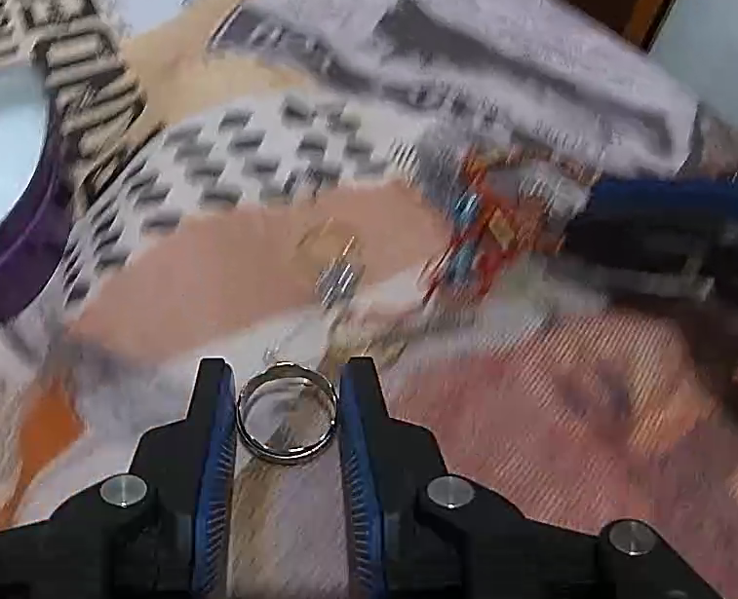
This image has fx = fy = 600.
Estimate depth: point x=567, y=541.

7.8 centimeters.

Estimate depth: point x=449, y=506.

8.0 centimeters.

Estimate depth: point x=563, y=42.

34.3 centimeters.

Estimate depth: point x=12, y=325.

16.8 centimeters.

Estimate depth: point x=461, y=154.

20.8 centimeters.

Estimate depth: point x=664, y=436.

12.7 centimeters.

